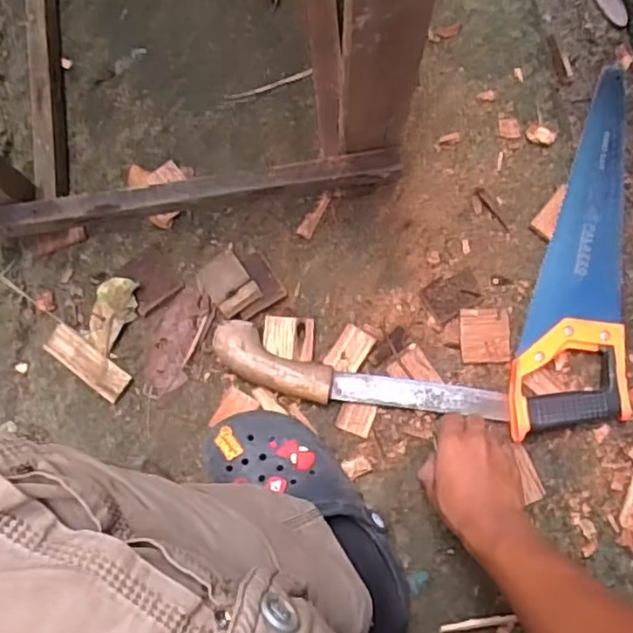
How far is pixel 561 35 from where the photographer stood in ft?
2.518

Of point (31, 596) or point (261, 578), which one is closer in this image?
point (31, 596)

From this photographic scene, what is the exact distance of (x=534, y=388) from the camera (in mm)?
675

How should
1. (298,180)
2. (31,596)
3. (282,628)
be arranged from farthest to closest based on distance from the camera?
(298,180) > (282,628) > (31,596)

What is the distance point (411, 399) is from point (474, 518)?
0.165 meters

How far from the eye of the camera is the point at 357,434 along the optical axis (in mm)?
669

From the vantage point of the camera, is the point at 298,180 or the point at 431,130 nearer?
the point at 298,180

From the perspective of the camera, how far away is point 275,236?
2.340ft

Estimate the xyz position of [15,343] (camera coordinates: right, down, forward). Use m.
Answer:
(-0.328, 0.029, 0.697)

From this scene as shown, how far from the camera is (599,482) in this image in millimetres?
654

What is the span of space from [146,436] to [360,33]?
445mm

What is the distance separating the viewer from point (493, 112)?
739mm

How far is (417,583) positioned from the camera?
24.97 inches

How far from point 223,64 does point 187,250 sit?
23.1cm

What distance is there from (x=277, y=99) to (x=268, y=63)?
5.0 cm

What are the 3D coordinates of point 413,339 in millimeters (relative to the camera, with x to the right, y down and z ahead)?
(104, 25, 685)

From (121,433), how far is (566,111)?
24.42 inches

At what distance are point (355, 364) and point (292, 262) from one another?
13.3 cm

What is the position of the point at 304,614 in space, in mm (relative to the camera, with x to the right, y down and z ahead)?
(-5, 136, 293)

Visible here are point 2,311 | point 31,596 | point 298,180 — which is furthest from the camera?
point 2,311

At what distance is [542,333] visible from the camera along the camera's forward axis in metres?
0.676

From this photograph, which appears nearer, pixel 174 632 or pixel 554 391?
pixel 174 632

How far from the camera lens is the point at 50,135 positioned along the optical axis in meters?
0.705
